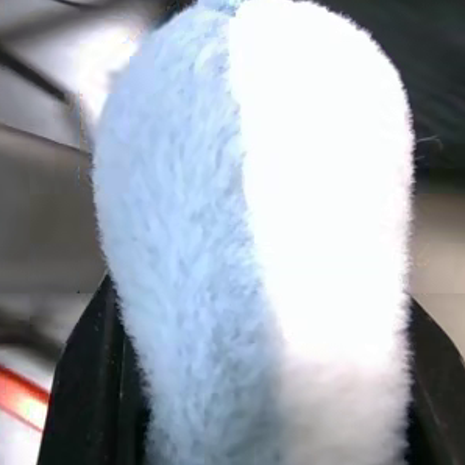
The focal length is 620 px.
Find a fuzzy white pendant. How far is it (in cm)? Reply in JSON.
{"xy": [266, 248], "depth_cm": 6.0}
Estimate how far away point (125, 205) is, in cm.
6.8
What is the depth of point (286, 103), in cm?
6.3
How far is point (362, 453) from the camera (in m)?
0.06
